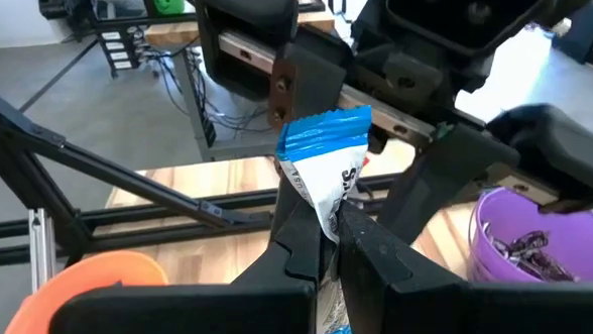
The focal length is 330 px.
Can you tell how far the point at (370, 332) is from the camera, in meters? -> approx. 0.070 meters
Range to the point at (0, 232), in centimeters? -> approx. 54.9 centimeters
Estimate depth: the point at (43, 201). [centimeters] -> approx. 44.2 centimeters
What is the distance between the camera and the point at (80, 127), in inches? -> approx. 97.3 inches
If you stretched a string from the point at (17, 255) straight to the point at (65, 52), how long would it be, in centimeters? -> approx. 418.5 centimeters
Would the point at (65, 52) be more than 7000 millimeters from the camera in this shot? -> no
